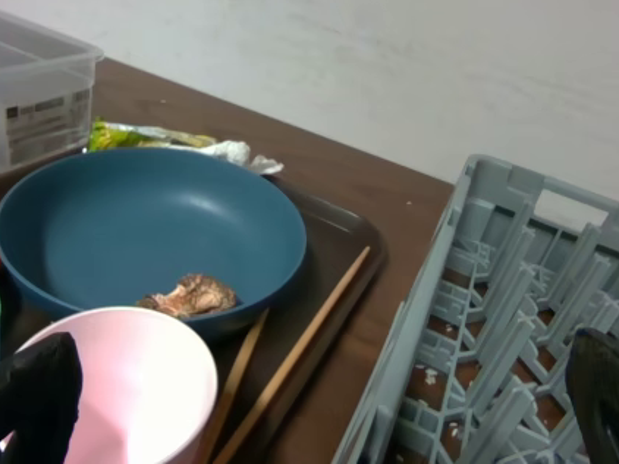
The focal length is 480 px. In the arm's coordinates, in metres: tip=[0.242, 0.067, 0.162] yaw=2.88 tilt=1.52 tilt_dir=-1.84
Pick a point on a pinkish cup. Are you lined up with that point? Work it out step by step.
Pinkish cup: pixel (141, 378)
Where the gripper would land if it went straight down: below the image
Offset right in the image ~ -0.056 m
Offset up in the image ~ 0.061 m
Image right, in the arm's axes = (cos(yaw), sin(yaw)) = (cos(2.88), sin(2.88)) = (-0.966, 0.259)
Image up, in the arm's axes = (-sin(yaw), cos(yaw)) = (-0.259, -0.966)
Move = offset right * image right + offset up * image up = -0.056 * (-0.966, 0.259) + 0.061 * (-0.259, -0.966) = (0.038, -0.073) m
Goal = tip + move = (0.242, 0.067) + (0.038, -0.073) = (0.280, -0.006) m
Distance to move = sqrt(0.038**2 + (-0.073)**2) = 0.082 m
Lined up (within 0.02 m)? 0.082 >= 0.02, so no
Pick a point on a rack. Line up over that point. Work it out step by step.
Rack: pixel (565, 304)
Where the gripper would land if it went straight down: below the image
Offset right in the image ~ 0.209 m
Offset up in the image ~ 0.213 m
Image right, in the arm's axes = (cos(yaw), sin(yaw)) = (cos(2.88), sin(2.88)) = (-0.966, 0.259)
Image up, in the arm's axes = (-sin(yaw), cos(yaw)) = (-0.259, -0.966)
Move = offset right * image right + offset up * image up = 0.209 * (-0.966, 0.259) + 0.213 * (-0.259, -0.966) = (-0.257, -0.152) m
Goal = tip + move = (0.242, 0.067) + (-0.257, -0.152) = (-0.015, -0.085) m
Distance to move = sqrt((-0.257)**2 + (-0.152)**2) = 0.299 m
Already lined up (within 0.02 m)? 0.299 >= 0.02, so no
